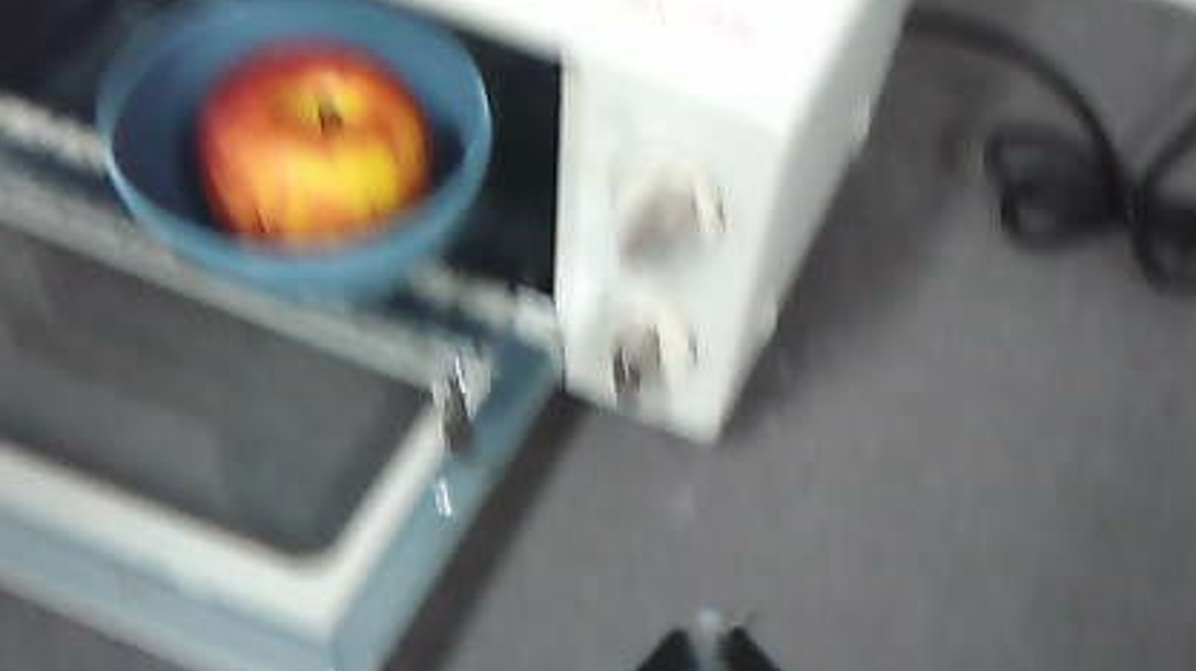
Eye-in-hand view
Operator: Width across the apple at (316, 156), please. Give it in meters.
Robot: 0.068 meters
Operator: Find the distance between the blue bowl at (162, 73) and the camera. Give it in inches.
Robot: 16.5 inches
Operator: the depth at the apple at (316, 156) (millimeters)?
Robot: 394 millimeters
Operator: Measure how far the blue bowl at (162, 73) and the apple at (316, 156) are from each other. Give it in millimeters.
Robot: 71 millimeters
